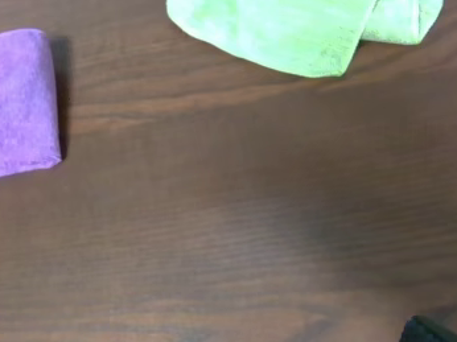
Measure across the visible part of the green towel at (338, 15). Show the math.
Actual span ≈ 22.5 cm
Endpoints: (169, 15), (437, 15)
Apparent span = 437 − 169 = 268 px
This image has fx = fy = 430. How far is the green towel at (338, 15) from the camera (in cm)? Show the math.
Distance from the camera = focal length × actual span / apparent span = 430 × 22.5 / 268 = 36.1 cm
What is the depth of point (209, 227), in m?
0.321
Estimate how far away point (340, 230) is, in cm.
30.2
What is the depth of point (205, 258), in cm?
31.3
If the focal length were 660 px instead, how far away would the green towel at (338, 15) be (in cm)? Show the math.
Distance from the camera = focal length × actual span / apparent span = 660 × 22.5 / 268 = 55.4 cm
